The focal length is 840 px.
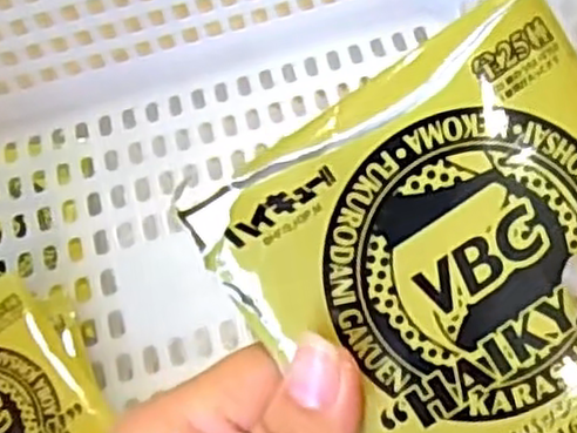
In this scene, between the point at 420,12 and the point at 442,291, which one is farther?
the point at 420,12

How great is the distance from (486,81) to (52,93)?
0.849 ft

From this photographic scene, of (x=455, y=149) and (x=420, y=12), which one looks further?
(x=420, y=12)

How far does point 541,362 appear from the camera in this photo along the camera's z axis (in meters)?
0.170

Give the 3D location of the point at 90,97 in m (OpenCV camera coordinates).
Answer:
(-0.085, -0.052, 0.380)

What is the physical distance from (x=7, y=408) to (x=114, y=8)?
15.9 cm

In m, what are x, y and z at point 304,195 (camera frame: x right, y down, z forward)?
(0.003, -0.004, 0.166)

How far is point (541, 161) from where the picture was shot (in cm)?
16.4

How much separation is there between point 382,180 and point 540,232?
3.4 centimetres

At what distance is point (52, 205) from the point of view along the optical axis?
36.7 centimetres

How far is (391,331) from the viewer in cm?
16.9

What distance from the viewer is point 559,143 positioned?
0.164 metres

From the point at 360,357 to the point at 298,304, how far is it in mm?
17

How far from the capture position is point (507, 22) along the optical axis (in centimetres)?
16.3

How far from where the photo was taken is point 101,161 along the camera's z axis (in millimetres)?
371

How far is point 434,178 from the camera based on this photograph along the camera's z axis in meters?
0.165

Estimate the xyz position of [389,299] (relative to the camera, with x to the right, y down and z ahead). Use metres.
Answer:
(0.020, 0.017, 0.168)

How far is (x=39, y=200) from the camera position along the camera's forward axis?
1.210ft

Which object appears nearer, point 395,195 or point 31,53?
point 395,195

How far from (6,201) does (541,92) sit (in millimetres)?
268
